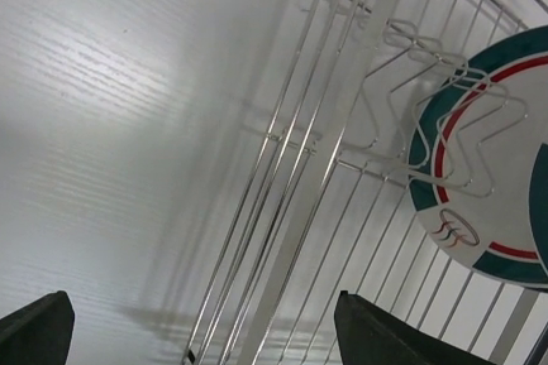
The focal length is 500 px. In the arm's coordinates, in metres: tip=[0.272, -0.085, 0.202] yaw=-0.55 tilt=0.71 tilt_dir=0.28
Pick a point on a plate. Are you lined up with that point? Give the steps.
Plate: pixel (485, 145)
Going straight down, the gripper lands at: (51, 173)
Offset right in the image ≈ 0.331 m
Offset up in the image ≈ -0.004 m
Image right, in the arm's axes = (cos(yaw), sin(yaw)) = (cos(-0.55), sin(-0.55)) = (0.853, -0.523)
Image up, in the arm's axes = (-sin(yaw), cos(yaw)) = (0.523, 0.853)
Move = offset right × image right + offset up × image up = 0.331 × (0.853, -0.523) + (-0.004) × (0.523, 0.853) = (0.280, -0.177) m
New position = tip + move = (0.272, -0.085) + (0.280, -0.177) = (0.552, -0.262) m
Distance to move = √(0.280² + (-0.177)²) = 0.331 m
Lined up (within 0.02 m)? 0.331 ≥ 0.02, so no
